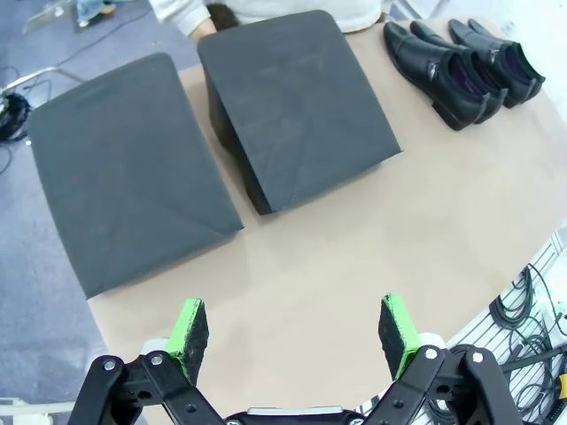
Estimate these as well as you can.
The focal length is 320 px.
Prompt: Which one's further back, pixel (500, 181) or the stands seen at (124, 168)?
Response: pixel (500, 181)

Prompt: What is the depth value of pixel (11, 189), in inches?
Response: around 47.7 inches

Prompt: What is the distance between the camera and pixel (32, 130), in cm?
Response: around 30.5 centimeters

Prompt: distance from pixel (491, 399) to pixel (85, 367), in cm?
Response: around 148.0 centimeters

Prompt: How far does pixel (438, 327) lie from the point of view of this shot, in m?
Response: around 0.438 meters

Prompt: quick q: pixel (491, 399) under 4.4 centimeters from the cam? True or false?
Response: false

